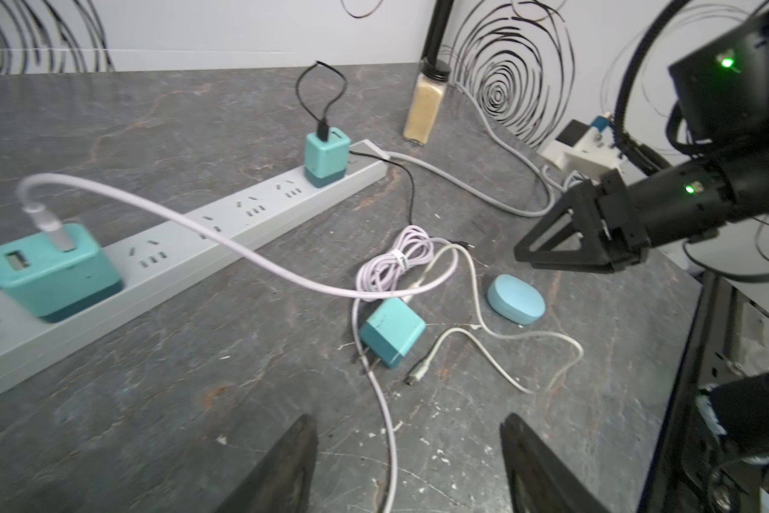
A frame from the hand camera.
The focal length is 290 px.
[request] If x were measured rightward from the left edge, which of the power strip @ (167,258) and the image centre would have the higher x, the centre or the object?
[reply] The centre.
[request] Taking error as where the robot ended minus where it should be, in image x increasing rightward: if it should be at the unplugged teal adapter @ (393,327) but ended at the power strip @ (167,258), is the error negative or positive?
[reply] Negative.
